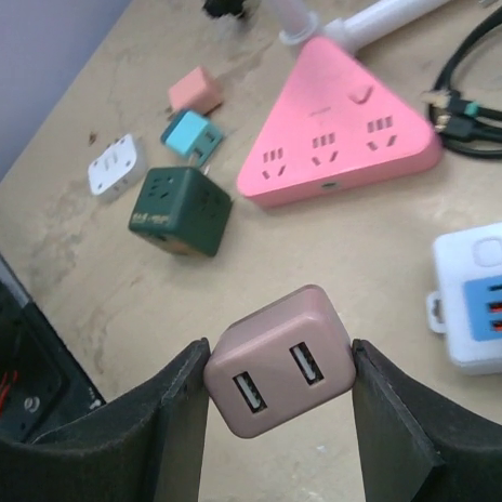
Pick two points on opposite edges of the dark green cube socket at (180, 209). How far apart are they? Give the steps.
True size ≈ 7.1 cm
Opposite edges: (140, 194), (224, 226)
Size in the image = √((224 − 140)² + (226 − 194)²) = 90 px
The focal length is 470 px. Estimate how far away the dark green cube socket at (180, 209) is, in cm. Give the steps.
Depth = focal length × true size ÷ size in the image = 470 × 7.1 ÷ 90 = 37.1 cm
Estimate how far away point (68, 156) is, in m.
0.567
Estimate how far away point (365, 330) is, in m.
0.307
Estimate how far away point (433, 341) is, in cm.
28.4
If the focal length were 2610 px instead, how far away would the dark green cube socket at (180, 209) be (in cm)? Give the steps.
Depth = focal length × true size ÷ size in the image = 2610 × 7.1 ÷ 90 = 205.9 cm
